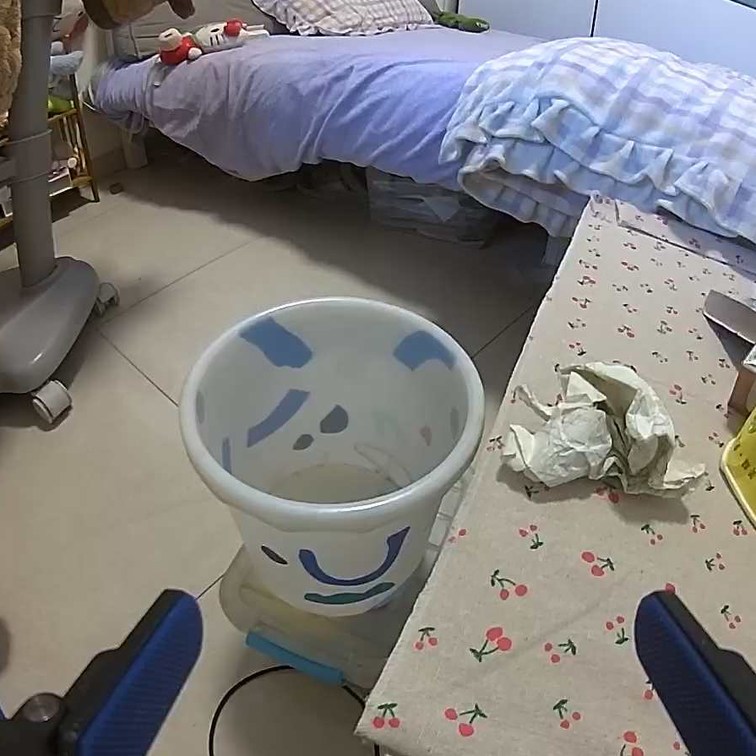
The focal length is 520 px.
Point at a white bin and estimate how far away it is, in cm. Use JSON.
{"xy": [333, 420], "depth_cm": 44.6}
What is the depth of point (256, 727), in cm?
44.3
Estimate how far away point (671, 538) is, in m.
0.245
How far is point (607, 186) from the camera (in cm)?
51.5
